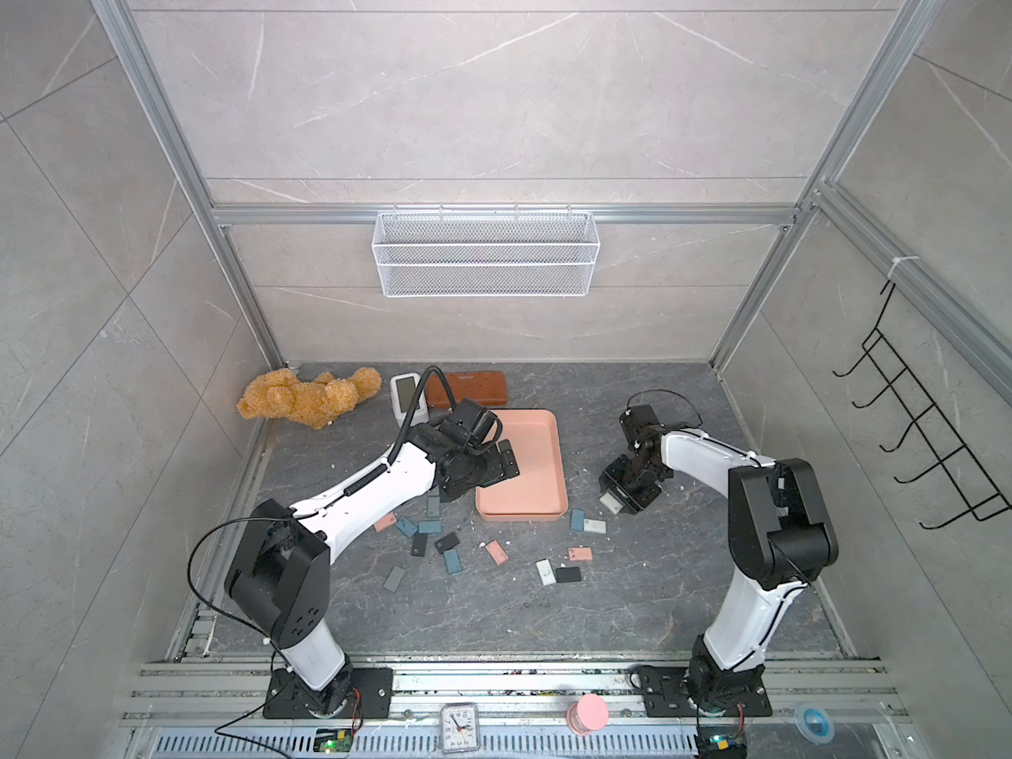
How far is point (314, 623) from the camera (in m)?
0.494
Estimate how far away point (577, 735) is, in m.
0.721
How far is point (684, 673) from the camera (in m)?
0.767
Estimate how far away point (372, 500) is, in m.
0.516
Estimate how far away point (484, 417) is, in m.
0.689
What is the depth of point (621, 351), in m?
1.249
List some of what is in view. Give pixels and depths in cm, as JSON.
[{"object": "blue tape roll", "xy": [814, 723], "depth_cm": 73.1}, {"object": "grey eraser", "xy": [394, 577], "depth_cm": 87.4}, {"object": "white eraser front", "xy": [544, 568], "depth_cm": 88.1}, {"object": "black eraser pile", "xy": [447, 542], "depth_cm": 92.1}, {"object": "small analog clock", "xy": [459, 724], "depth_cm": 70.8}, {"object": "teal eraser pile", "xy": [404, 525], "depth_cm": 93.3}]
